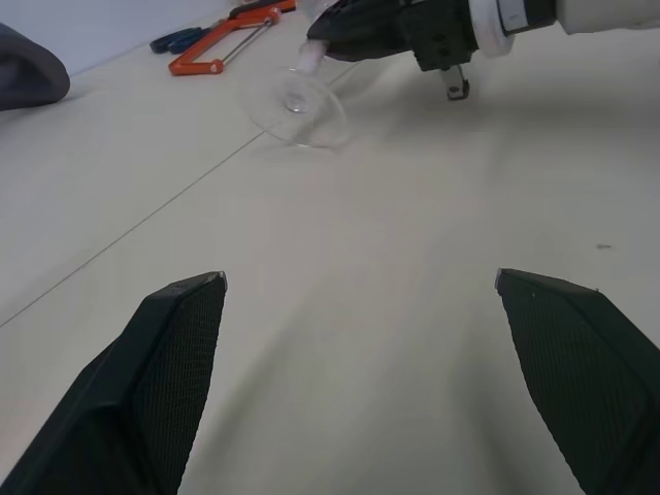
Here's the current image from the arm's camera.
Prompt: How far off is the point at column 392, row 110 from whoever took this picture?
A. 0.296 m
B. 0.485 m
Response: A

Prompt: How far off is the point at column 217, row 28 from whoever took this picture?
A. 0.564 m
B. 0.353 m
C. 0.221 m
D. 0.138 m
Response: A

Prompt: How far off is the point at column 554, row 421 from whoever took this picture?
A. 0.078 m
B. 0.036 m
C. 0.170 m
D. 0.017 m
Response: A

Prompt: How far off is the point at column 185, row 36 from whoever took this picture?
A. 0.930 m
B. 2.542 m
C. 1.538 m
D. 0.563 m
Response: D

